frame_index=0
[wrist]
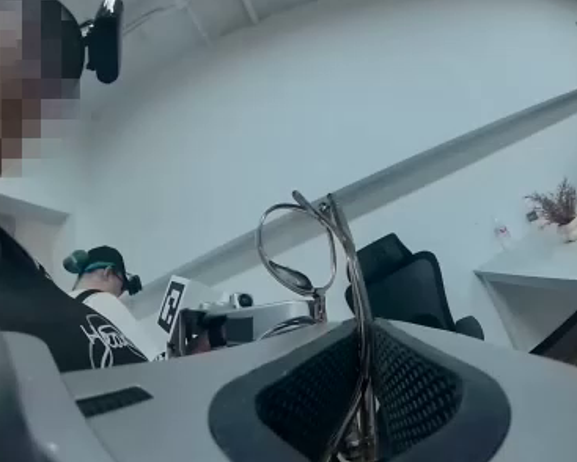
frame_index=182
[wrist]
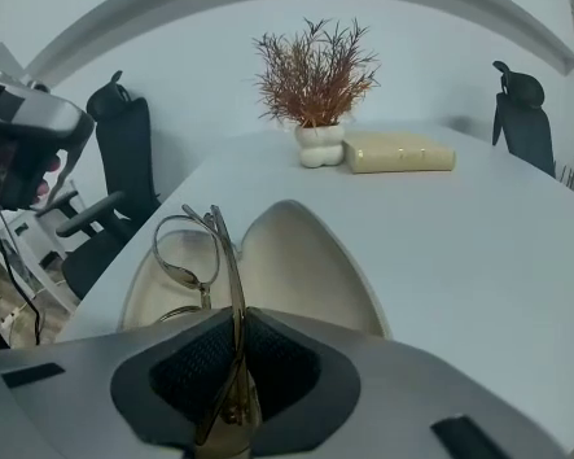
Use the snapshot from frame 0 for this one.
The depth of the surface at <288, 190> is 4.2 ft.
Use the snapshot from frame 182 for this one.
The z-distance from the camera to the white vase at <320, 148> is 1.2 ft.
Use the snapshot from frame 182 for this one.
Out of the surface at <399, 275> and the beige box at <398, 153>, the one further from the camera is the beige box at <398, 153>.
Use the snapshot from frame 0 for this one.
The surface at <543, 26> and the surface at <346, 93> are 7.1 ft apart.
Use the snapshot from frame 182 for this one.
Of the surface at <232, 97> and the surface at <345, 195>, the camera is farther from the surface at <232, 97>.
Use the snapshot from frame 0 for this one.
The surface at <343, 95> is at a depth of 4.1 ft.
